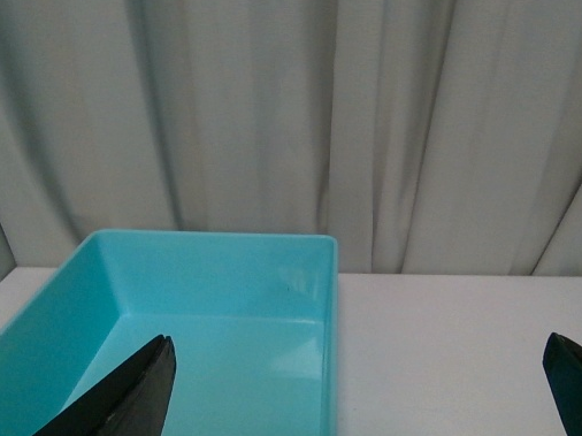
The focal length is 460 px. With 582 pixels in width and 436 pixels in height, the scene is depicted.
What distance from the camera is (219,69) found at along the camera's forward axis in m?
0.42

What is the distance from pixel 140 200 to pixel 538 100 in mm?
409

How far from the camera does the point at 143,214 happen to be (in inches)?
19.90

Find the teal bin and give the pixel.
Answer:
[220,276]

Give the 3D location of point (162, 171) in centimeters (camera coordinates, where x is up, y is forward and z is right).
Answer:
(4.7, 47.9, -13.1)

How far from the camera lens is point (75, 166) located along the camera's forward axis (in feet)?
1.65

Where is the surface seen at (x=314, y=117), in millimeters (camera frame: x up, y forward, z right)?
(98, 455, 24)

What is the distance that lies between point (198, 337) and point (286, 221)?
6.15 inches

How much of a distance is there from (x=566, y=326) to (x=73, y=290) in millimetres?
495

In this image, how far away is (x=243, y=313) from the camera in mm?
482

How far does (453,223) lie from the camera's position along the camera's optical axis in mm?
504

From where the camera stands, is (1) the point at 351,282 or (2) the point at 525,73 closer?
(2) the point at 525,73

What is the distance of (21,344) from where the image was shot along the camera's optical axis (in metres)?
0.34

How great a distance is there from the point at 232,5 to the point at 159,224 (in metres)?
0.24

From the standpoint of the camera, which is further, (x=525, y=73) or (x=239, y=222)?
(x=239, y=222)

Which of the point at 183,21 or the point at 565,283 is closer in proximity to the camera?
the point at 183,21

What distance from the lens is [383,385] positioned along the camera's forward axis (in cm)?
40.7

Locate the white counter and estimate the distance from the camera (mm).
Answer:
(461,351), 442 mm

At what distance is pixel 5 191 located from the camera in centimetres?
51.6
